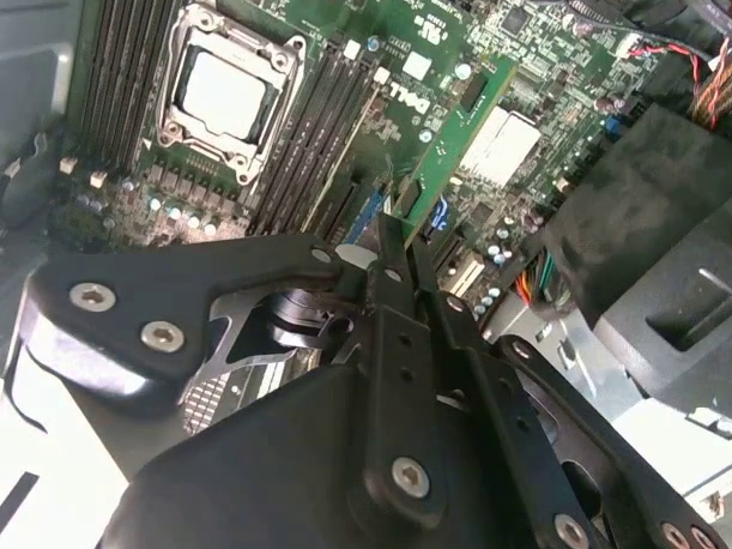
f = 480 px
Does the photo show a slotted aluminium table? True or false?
False
